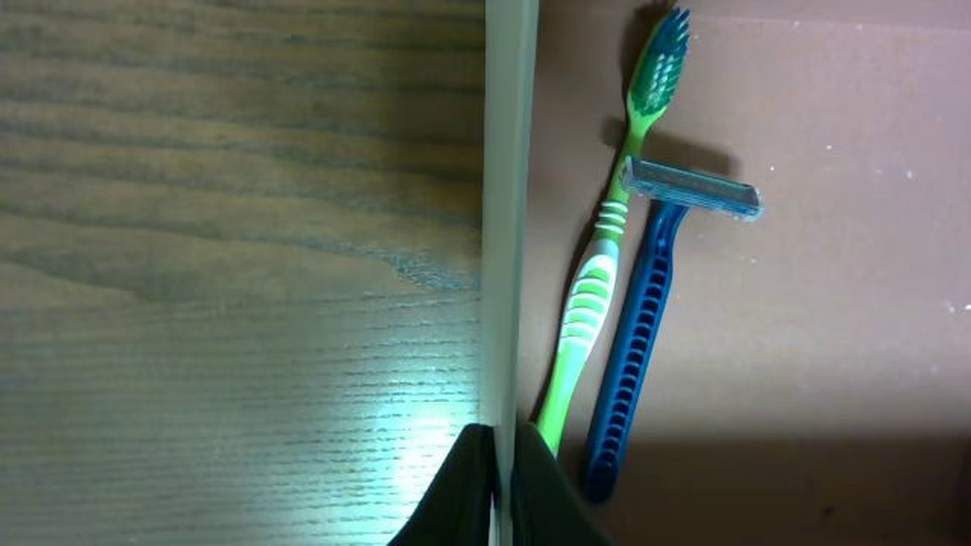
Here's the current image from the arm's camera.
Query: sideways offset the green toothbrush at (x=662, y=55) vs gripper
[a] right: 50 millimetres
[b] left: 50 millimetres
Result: [a]
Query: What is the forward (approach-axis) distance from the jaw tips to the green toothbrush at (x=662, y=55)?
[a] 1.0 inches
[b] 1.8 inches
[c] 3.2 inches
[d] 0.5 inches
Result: [c]
